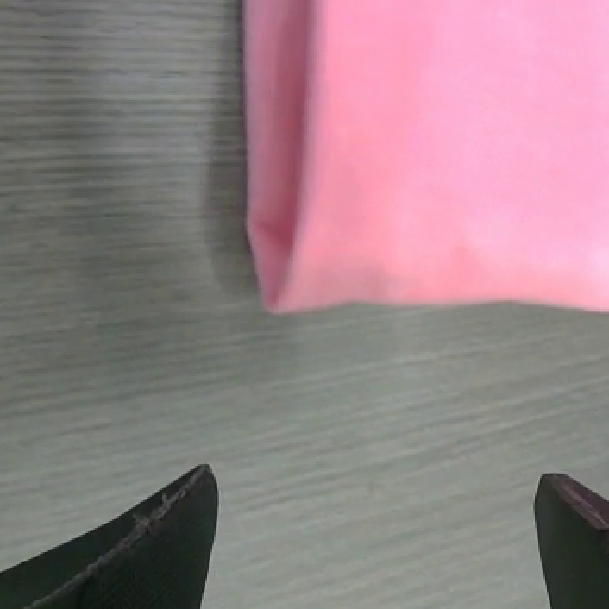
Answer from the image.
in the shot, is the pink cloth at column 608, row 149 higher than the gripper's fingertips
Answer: Yes.
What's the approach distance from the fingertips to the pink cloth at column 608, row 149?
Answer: About 9.6 centimetres.
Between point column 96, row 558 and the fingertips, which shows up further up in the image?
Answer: In the image, the fingertips appear further up.
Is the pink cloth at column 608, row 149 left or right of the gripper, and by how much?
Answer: It comes to 6.4 centimetres right.
